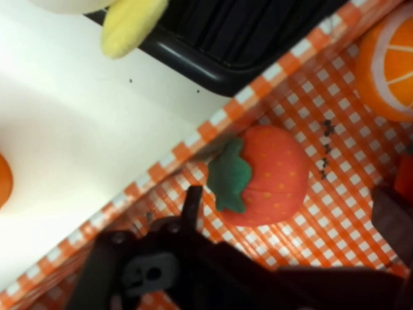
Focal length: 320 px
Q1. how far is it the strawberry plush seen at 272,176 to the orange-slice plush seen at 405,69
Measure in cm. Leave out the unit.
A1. 7.6

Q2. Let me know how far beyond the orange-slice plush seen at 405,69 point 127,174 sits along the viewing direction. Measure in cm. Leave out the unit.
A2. 7.4

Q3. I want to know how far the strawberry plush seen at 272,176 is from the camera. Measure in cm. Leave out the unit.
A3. 14.1

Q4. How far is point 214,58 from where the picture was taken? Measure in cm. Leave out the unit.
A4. 18.5

